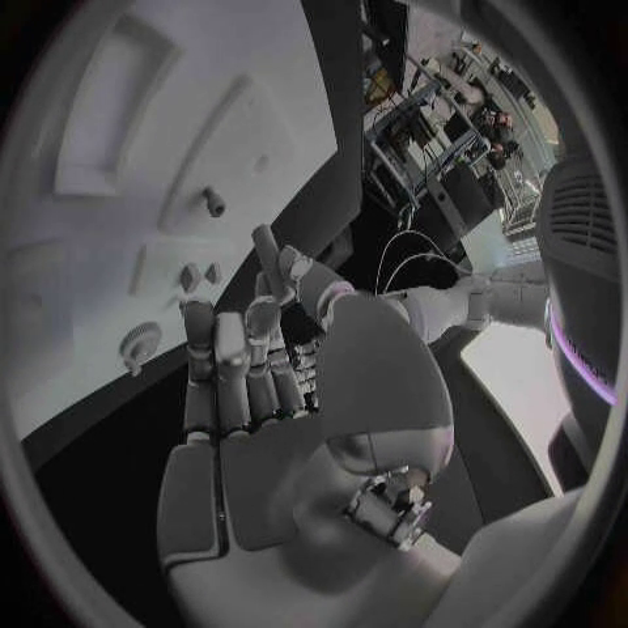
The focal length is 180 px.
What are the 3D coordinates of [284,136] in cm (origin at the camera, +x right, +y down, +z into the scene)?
(-2.2, -13.0, 13.0)

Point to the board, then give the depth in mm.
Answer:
[233,147], 102 mm

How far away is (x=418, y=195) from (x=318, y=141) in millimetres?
1102

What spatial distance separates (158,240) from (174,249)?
2.2cm

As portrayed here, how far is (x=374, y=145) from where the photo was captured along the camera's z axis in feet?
2.494

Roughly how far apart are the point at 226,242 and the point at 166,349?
21.7 centimetres

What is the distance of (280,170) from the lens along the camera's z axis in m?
0.165

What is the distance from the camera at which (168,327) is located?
21.9 centimetres

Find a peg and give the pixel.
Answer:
(209,199)

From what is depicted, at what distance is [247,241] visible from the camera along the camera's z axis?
0.237m

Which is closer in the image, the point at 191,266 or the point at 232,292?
the point at 191,266

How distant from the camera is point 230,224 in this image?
6.91 inches

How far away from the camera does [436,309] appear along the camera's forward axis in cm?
32.5

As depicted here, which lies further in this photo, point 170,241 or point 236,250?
point 236,250

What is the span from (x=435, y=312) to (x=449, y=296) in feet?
0.277

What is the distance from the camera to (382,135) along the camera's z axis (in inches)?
31.23

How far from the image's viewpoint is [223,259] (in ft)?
0.724

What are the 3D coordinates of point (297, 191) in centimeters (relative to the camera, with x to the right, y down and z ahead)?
(-1.6, -13.9, 22.8)

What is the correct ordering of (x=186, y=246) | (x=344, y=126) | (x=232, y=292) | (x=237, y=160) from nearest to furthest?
(x=237, y=160) < (x=186, y=246) < (x=344, y=126) < (x=232, y=292)
